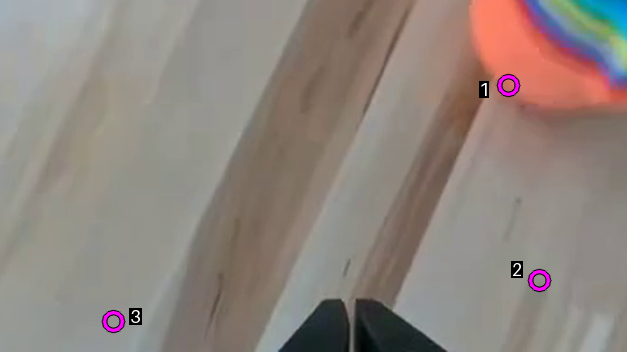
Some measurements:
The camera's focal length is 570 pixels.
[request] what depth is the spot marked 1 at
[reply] The spot marked 1 sits about 24.6 cm away.
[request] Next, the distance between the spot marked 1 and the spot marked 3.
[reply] approx 19.3 cm
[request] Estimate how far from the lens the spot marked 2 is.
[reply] 24.0 cm, roughly.
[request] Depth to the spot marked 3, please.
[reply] Close to 23.0 cm.
